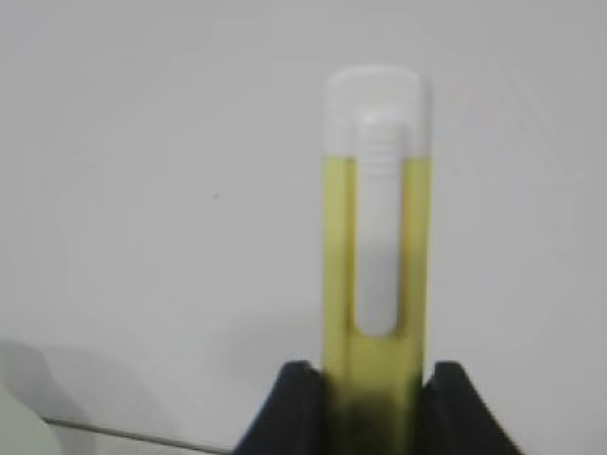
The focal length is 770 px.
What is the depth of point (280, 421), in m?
0.096
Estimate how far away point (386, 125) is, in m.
0.107
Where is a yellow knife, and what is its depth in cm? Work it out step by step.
Position in the image: (372, 348)
Edge pixels: (323, 348), (424, 348)
Apparent size = 424 − 323 = 101 px
Physical size ≈ 1.4 cm
Distance from the camera = focal length × physical size ÷ apparent size = 770 × 1.4 ÷ 101 = 10.7 cm
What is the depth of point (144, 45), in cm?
64.2
